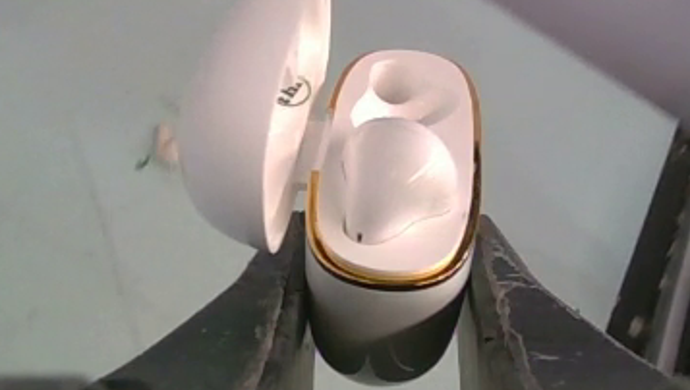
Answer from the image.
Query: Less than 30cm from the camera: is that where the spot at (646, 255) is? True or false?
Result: false
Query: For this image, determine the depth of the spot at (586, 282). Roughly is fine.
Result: 49cm, roughly.
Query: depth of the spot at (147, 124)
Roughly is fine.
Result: About 45cm from the camera.
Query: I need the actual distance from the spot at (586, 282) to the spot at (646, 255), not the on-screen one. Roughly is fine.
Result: Roughly 7cm.
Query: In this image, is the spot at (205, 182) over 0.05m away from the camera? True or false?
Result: true
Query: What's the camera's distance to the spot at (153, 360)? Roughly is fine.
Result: Looks like 9cm.
